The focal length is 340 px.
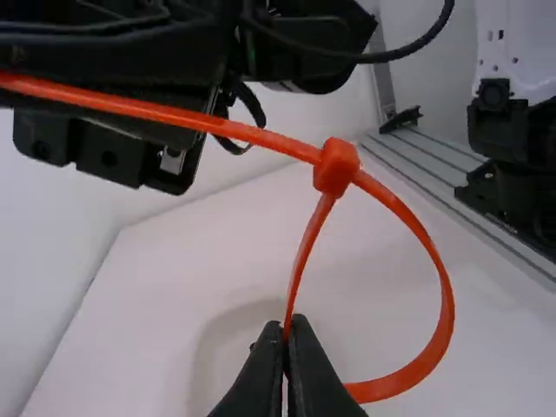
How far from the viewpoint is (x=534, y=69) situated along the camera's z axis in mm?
300

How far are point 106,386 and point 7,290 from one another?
23.6cm

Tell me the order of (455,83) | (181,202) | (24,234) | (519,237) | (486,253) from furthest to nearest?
(181,202) → (455,83) → (24,234) → (486,253) → (519,237)

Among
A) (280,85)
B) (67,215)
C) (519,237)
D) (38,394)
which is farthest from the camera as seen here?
(67,215)

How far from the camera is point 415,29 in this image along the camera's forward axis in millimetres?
764

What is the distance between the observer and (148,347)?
482 mm

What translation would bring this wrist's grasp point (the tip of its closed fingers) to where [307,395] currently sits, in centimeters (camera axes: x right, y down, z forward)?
(0.3, -0.4, -3.8)

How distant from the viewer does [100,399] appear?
42.8 cm

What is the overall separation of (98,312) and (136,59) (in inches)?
25.12

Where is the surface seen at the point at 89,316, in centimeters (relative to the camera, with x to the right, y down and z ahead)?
(-35.2, 18.8, 60.2)

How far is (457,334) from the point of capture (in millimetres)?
349

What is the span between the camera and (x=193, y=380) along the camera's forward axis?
1.326ft

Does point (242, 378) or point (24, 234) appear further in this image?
point (24, 234)

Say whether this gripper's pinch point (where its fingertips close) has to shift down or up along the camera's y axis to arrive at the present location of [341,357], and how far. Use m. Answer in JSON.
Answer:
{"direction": "down", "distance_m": 0.125}

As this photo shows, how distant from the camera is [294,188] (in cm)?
78.7

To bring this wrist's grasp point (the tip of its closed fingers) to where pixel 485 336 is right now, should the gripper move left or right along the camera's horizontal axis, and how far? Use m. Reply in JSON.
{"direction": "right", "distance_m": 0.199}

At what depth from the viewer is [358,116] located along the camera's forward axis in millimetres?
871

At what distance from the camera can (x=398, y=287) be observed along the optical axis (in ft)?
1.40

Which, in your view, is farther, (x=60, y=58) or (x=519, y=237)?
(x=519, y=237)

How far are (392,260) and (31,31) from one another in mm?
465

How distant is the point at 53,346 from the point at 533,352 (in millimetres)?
673

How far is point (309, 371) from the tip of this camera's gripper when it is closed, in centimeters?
3.2

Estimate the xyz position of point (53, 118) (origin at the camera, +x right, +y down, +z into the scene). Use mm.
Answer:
(-88, -35, 127)

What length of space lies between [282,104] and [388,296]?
1.882 ft

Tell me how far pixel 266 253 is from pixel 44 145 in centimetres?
47.3

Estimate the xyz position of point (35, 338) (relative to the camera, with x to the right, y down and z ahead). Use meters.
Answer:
(-0.400, 0.202, 0.537)

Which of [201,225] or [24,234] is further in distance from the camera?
[201,225]
